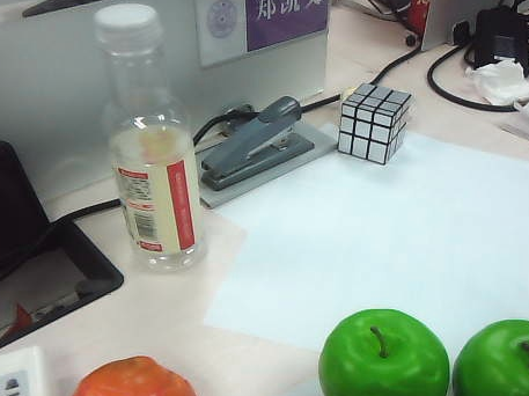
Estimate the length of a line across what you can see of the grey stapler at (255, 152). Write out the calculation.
True span: about 5.0 cm
Edges: (243, 125), (263, 170)
Span in the image = sqrt((263 - 243)^2 + (170 - 125)^2) = 49 px
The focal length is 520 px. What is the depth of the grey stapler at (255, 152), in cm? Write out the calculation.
Depth = focal length * true span / span in the image = 520 * 5.0 / 49 = 53.1 cm
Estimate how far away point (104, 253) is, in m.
0.469
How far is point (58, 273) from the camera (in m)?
0.456
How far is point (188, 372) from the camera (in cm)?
37.9
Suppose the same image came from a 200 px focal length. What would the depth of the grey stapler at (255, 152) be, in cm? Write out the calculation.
Depth = focal length * true span / span in the image = 200 * 5.0 / 49 = 20.4 cm
